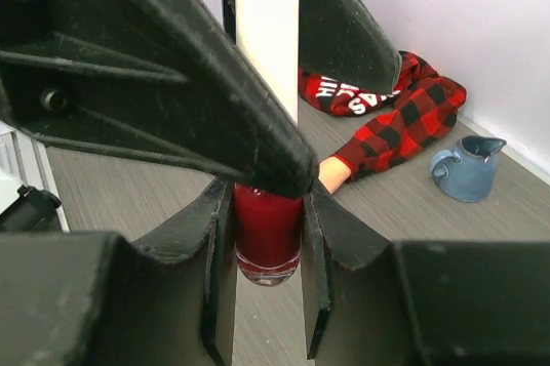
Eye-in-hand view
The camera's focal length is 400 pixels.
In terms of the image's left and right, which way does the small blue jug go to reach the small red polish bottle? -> left
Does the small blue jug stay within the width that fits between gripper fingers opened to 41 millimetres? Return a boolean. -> false
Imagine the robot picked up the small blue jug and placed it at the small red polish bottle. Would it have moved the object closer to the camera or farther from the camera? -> closer
